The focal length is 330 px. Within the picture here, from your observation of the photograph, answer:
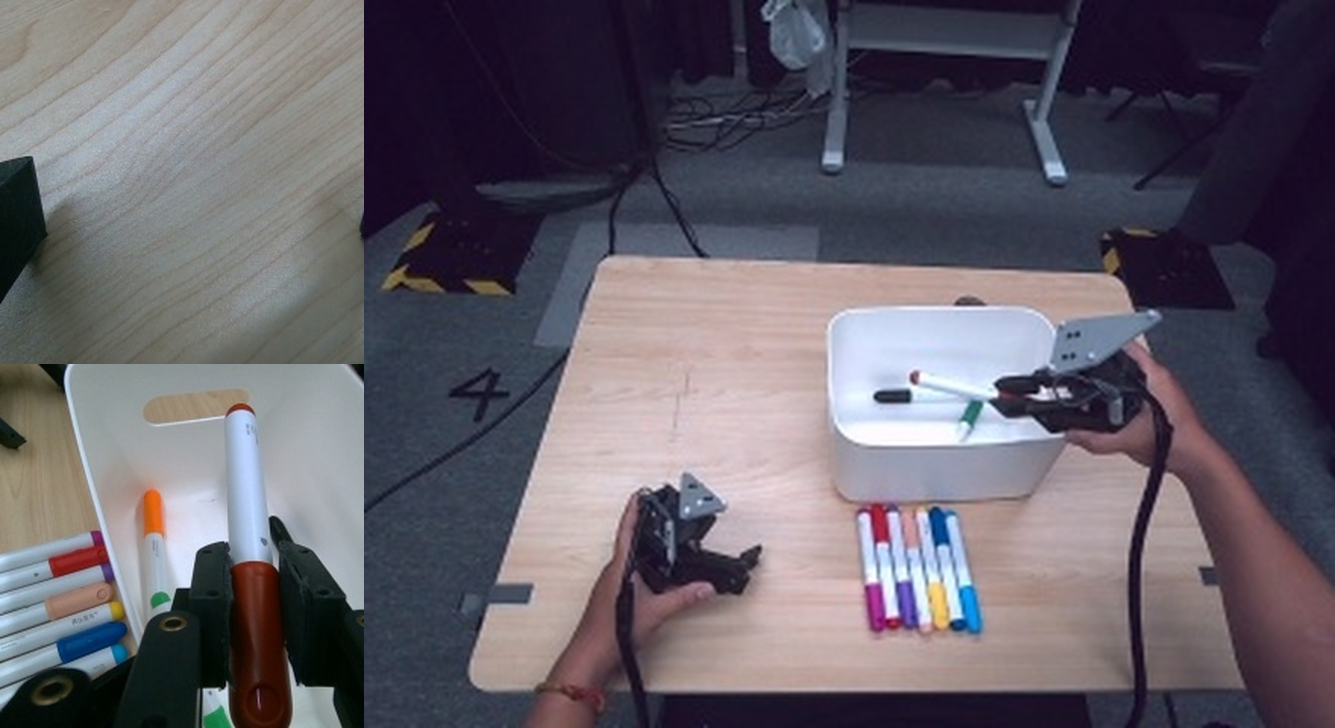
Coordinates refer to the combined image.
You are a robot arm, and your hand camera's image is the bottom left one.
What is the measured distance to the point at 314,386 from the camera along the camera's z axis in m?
0.232

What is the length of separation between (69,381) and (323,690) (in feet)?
0.878

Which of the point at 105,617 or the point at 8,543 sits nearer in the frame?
the point at 105,617

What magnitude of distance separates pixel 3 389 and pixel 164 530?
0.242 meters

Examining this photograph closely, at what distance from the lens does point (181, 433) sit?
25.9cm

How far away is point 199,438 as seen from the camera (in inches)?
10.70

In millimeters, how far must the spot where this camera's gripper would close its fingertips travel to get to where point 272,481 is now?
221

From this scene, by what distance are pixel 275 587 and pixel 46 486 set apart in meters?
0.275

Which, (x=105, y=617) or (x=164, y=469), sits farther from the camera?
(x=164, y=469)

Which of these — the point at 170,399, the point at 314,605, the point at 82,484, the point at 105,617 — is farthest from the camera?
the point at 170,399

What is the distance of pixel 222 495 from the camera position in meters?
0.324

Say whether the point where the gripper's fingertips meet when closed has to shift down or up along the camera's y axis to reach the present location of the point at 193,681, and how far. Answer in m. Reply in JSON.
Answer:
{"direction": "down", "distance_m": 0.017}

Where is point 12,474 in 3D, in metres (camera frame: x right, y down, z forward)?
(-0.152, -0.066, 0.322)

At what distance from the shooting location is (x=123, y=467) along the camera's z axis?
269mm

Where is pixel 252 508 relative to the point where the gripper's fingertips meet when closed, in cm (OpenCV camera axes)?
(0.5, -2.2, 2.2)

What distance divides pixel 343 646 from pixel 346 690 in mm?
12

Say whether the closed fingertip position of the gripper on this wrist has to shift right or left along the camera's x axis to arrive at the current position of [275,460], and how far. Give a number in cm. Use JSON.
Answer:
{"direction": "right", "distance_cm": 6.2}

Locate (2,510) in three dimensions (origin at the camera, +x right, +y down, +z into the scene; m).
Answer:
(-0.152, -0.031, 0.303)

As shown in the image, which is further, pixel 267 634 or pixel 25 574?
pixel 25 574

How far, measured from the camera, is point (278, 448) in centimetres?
28.3

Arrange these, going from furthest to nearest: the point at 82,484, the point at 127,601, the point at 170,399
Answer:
the point at 170,399, the point at 82,484, the point at 127,601

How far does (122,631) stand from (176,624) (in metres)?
0.183

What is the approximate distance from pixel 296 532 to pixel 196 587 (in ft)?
0.790

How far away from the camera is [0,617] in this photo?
9.69 inches

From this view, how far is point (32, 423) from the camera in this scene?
1.162 feet

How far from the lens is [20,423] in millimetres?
353

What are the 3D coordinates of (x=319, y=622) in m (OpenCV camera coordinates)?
(0.033, 0.018, 0.075)
